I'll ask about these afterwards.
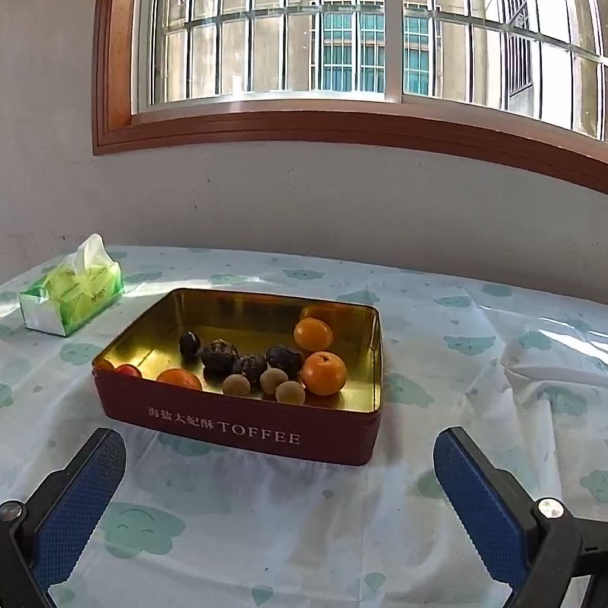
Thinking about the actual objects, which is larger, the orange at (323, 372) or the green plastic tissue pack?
green plastic tissue pack
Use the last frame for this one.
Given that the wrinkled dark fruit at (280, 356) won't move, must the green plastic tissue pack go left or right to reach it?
right
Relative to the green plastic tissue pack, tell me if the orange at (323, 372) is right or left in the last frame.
right
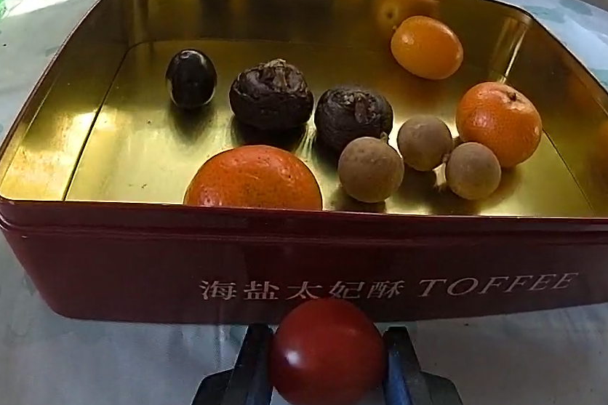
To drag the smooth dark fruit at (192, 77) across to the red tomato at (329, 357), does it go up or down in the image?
down
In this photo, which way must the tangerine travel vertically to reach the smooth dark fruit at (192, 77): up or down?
up
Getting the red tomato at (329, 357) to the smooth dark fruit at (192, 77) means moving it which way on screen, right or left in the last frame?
left
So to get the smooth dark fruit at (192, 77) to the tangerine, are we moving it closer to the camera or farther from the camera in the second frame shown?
closer
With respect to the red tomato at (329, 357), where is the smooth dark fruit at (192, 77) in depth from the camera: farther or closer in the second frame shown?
farther
